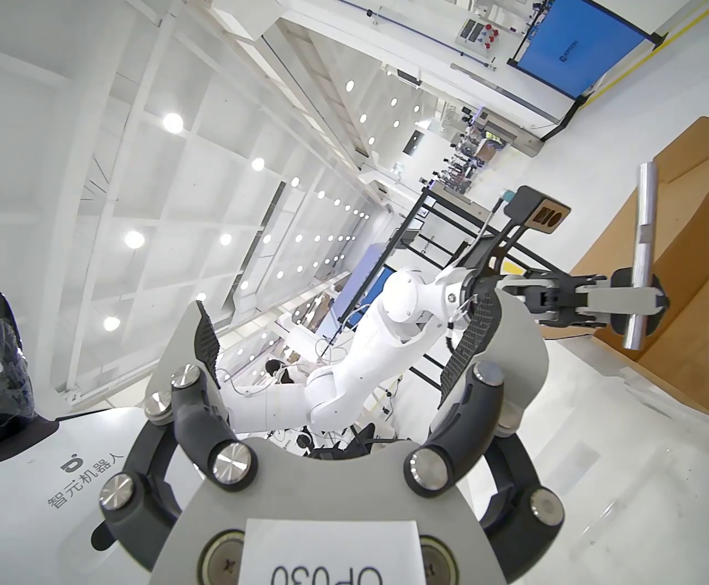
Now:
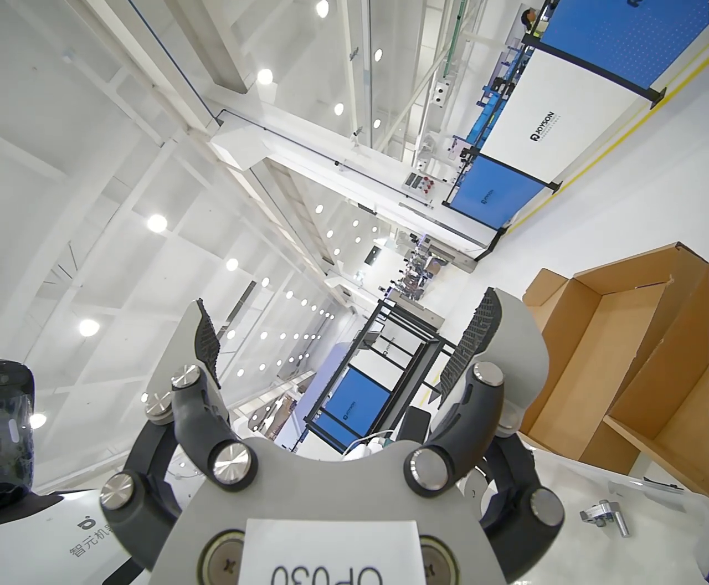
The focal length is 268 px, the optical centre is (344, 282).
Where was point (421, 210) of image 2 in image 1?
[479, 73]
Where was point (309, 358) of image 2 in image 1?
[344, 259]
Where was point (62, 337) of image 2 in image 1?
[113, 250]
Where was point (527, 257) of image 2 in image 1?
[611, 134]
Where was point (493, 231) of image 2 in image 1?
[569, 101]
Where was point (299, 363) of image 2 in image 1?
[335, 264]
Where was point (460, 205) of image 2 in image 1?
[530, 64]
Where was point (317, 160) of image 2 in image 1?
[344, 12]
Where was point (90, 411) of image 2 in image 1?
[159, 311]
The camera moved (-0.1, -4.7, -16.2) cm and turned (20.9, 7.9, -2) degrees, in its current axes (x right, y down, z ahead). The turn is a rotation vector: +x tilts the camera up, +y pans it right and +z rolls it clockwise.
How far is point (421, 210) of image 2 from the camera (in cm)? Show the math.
Match in image 1: (479, 73)
Lens distortion: too large to triangulate
Depth ≈ 399.3 cm
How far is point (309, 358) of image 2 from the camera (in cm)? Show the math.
Match in image 1: (344, 259)
Lens distortion: small
With the camera's turn undone = (344, 259) rotated by (-20.9, -7.9, 2) degrees = (305, 359)
Parallax in x = 305 - 309 = -4 px, too small to triangulate
Depth ≈ 670.4 cm
